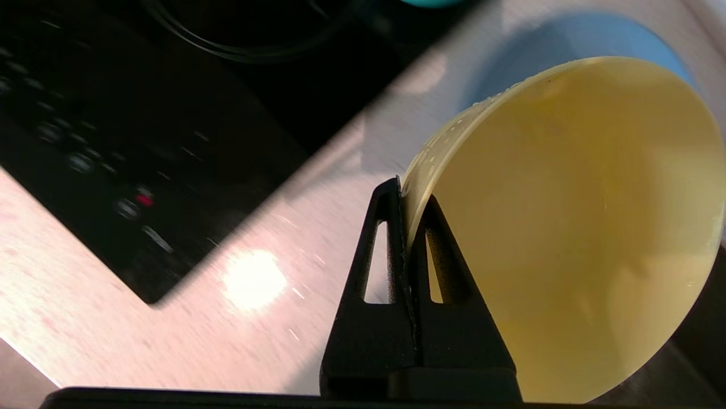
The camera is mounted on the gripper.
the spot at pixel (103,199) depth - 28.2 centimetres
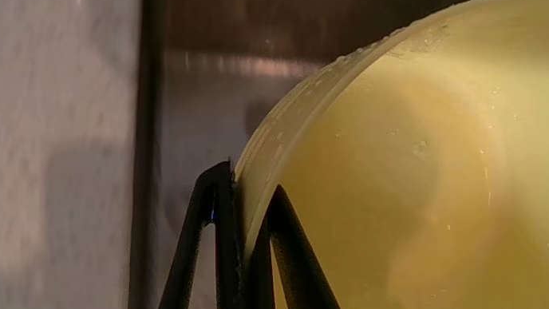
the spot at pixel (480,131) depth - 18.4 centimetres
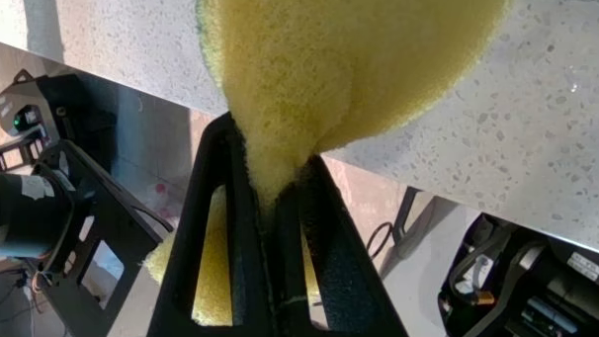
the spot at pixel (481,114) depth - 29.6 centimetres
